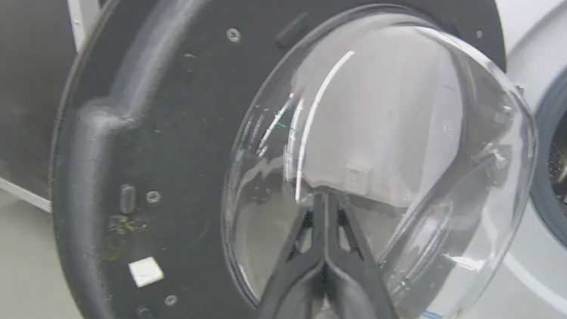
Prompt: Please report the distance between the lens and point x=200, y=84.
Response: Approx. 22.2 cm

Prompt: I want the one farther from the camera, point x=390, y=148 or point x=32, y=295.
Response: Point x=32, y=295

Prompt: What's the camera's distance to point x=42, y=11?
Response: Approx. 79.1 cm

